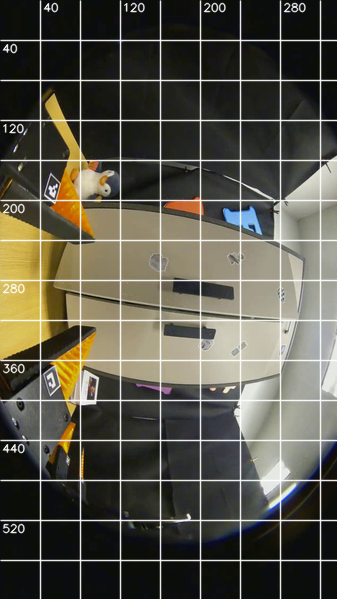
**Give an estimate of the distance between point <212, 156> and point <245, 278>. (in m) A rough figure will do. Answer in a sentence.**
The distance separating point <212, 156> and point <245, 278> is roughly 0.81 m.

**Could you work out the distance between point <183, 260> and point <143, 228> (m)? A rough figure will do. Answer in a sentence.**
Point <183, 260> and point <143, 228> are 0.12 m apart.

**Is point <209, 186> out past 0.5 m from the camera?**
yep

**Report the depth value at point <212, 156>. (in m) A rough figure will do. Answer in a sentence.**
Along the camera's viewing axis, point <212, 156> is 0.66 m out.

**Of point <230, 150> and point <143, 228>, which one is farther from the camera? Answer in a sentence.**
Of the two, point <143, 228> and point <230, 150>, the farther is point <230, 150>.

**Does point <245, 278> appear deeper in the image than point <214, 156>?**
nope

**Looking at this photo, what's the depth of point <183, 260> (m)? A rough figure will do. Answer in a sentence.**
The depth of point <183, 260> is 0.33 m.

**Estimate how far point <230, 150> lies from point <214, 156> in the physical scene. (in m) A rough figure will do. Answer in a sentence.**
The segment joining point <214, 156> and point <230, 150> has a length of 0.12 m.

